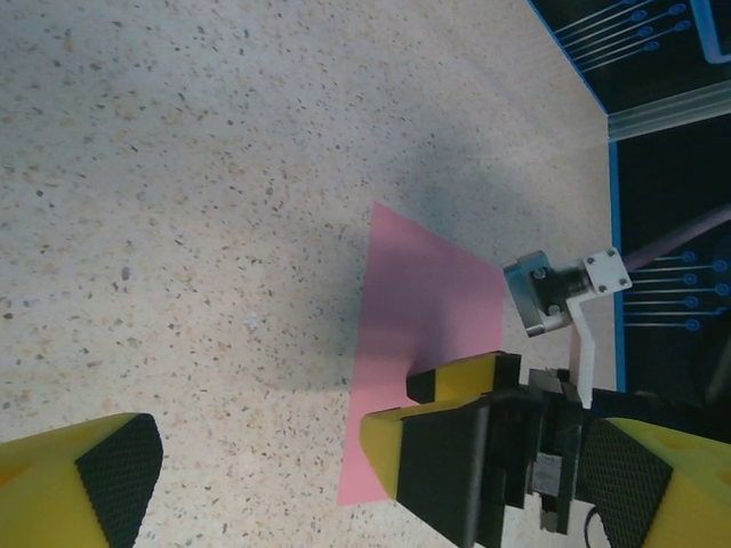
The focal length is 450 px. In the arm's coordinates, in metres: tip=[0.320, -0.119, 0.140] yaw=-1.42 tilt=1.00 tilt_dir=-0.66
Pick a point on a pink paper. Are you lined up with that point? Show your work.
Pink paper: pixel (432, 297)
Where the gripper would land, going straight down: (133, 387)
Error right in the image ≈ 0.211 m
Error up in the image ≈ 0.052 m
Image right, in the arm's axes = (cos(yaw), sin(yaw)) = (cos(-1.42), sin(-1.42)) = (0.150, -0.989)
Image up, in the arm's axes = (-sin(yaw), cos(yaw)) = (0.989, 0.150)
Move = error right × image right + error up × image up = 0.211 × (0.150, -0.989) + 0.052 × (0.989, 0.150) = (0.083, -0.201) m
New position = tip + move = (0.320, -0.119) + (0.083, -0.201) = (0.403, -0.320) m
Length of the move = √(0.083² + (-0.201)²) = 0.217 m
Lined up (within 0.02 m)? 0.217 ≥ 0.02, so no
